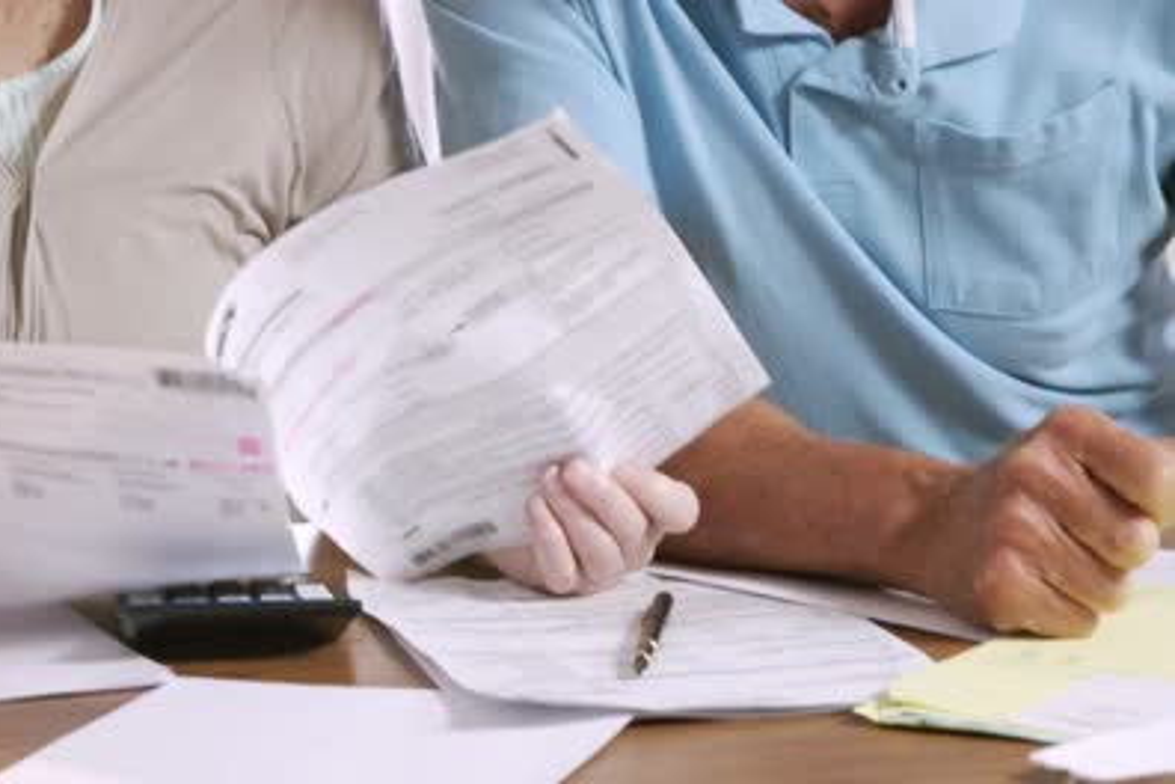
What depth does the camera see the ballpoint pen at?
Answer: 1.49 meters
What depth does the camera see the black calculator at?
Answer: 1.47 meters
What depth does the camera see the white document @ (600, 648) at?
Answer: 1.48 meters
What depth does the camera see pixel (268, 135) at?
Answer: 1.97 meters
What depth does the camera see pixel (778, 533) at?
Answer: 1.62 meters
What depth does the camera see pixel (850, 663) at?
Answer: 1.45 meters
